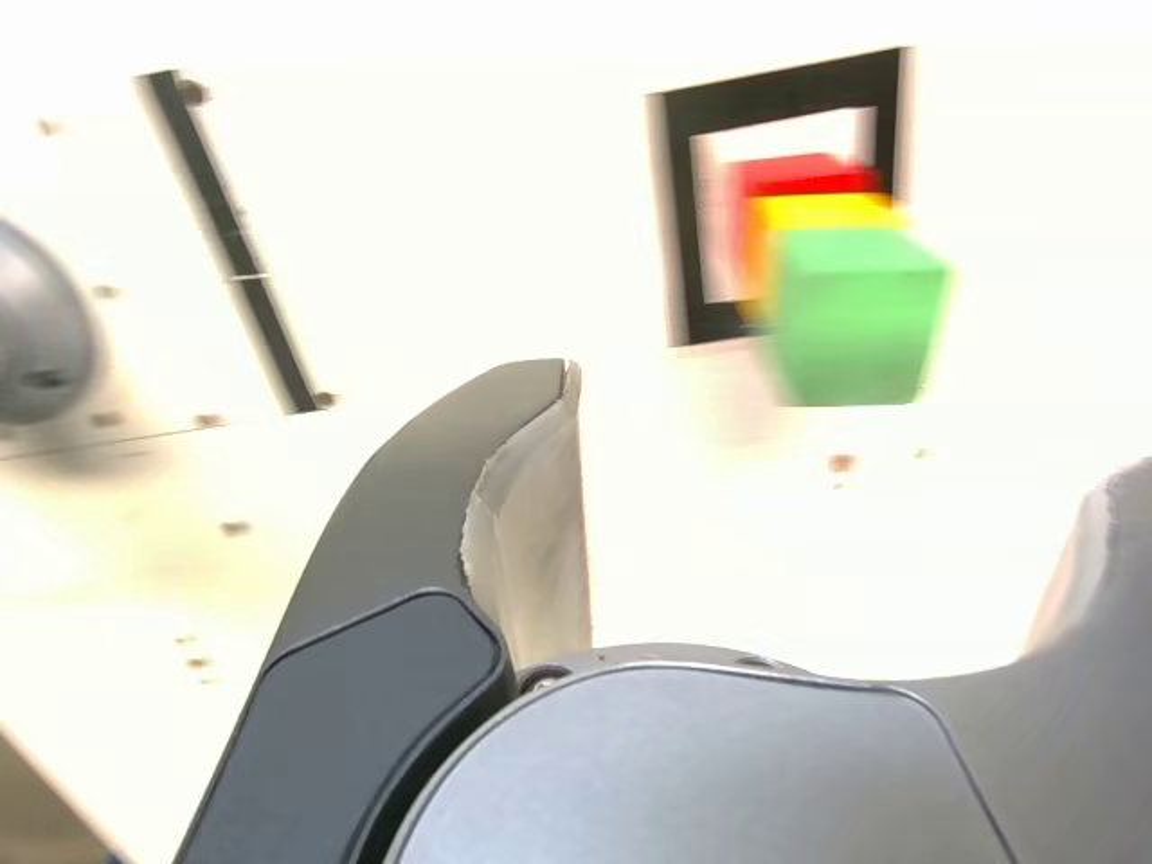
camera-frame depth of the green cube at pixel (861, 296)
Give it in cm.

18.1

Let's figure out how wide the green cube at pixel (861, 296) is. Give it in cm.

4.1

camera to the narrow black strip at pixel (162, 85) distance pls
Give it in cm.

26.6

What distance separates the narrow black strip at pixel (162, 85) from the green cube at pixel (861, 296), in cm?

26.5

